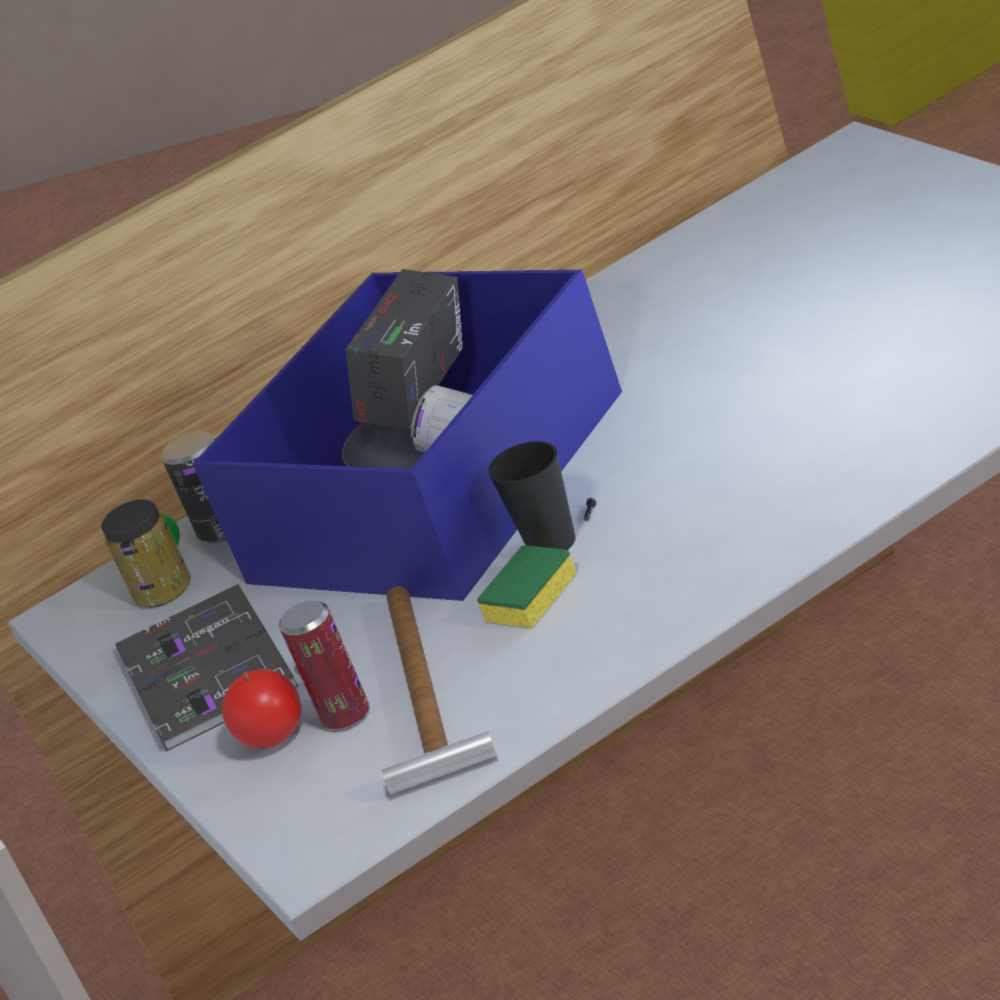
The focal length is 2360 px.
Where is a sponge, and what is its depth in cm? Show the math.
Position in the image: (526, 586)
Edges: (497, 622), (556, 549)
Size in the image = √((556 − 497)² + (622 − 549)²) = 94 px
Actual size ≈ 10.3 cm
Depth = focal length × actual size ÷ size in the image = 2360 × 10.3 ÷ 94 = 258.6 cm
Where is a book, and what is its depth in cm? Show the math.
Position in the image: (197, 663)
Edges: (140, 697), (268, 634)
Size in the image = √((268 − 140)² + (697 − 634)²) = 143 px
Actual size ≈ 15.4 cm
Depth = focal length × actual size ÷ size in the image = 2360 × 15.4 ÷ 143 = 254.2 cm
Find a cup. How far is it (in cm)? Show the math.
Position in the image: (534, 494)
Edges: (518, 444), (541, 546)
Size in the image = √((541 − 518)² + (546 − 444)²) = 105 px
Actual size ≈ 11.3 cm
Depth = focal length × actual size ÷ size in the image = 2360 × 11.3 ÷ 105 = 254.0 cm
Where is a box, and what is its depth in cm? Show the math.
Position in the image: (404, 348)
Edges: (357, 420), (450, 276)
Size in the image = √((450 − 357)² + (420 − 276)²) = 171 px
Actual size ≈ 20.0 cm
Depth = focal length × actual size ÷ size in the image = 2360 × 20.0 ÷ 171 = 276.0 cm
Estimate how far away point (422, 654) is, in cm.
244.8
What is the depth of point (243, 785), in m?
2.387
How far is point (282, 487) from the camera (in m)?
2.569
